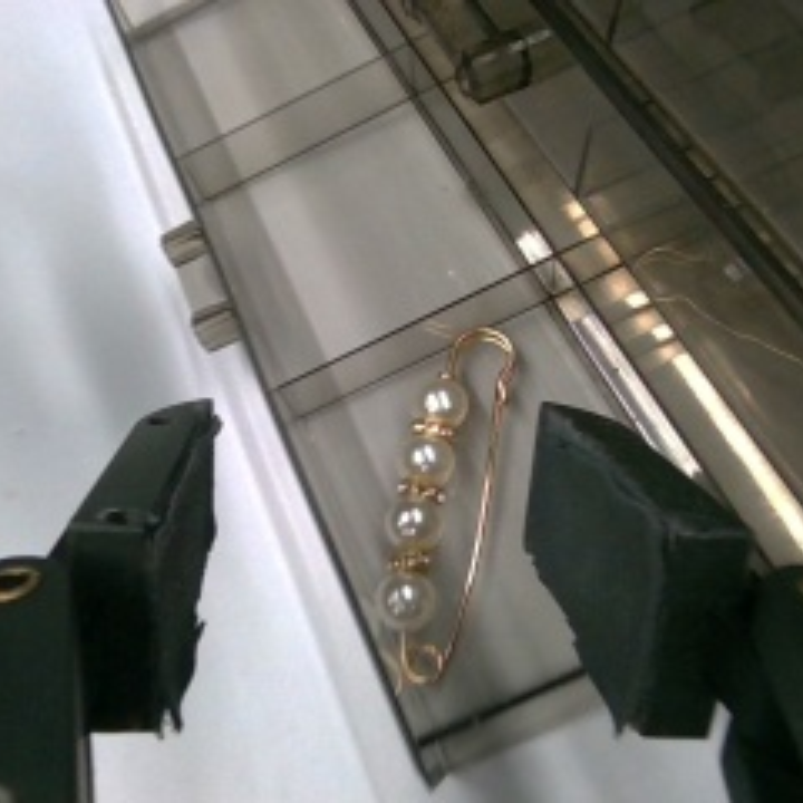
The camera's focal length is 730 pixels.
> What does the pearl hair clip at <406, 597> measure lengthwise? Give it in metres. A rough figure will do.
0.08 m
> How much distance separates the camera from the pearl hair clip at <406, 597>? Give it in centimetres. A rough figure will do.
15 cm
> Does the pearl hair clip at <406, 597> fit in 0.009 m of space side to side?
No
